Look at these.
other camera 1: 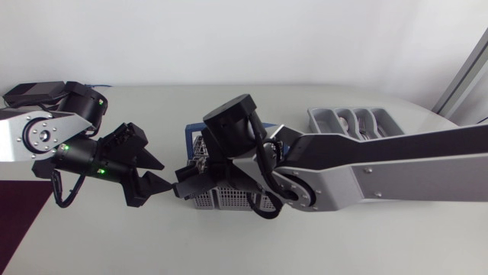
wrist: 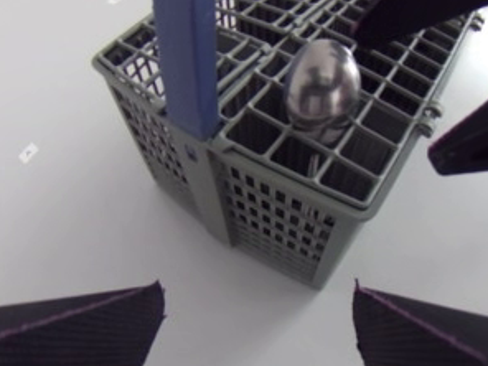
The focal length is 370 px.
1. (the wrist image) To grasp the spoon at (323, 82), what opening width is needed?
2.5 centimetres
